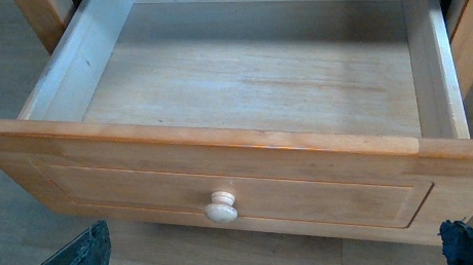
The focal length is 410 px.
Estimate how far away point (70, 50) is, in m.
0.395
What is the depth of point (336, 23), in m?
0.462
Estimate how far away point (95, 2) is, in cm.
43.3
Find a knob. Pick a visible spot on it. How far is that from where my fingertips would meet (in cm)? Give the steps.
Where the fingertips would meet: at (269, 231), depth ≈ 10.0 cm
Knob: at (219, 211), depth ≈ 30.3 cm
Ahead = object depth - fingertip depth = 30.3 - 10.0 = 20.3 cm
Right of the fingertips ≈ -2.1 cm
Down from the fingertips ≈ 3.0 cm
Distance = √(ahead² + right² + down²) = √(20.3² + (-2.1)² + 3.0²) = 20.6 cm
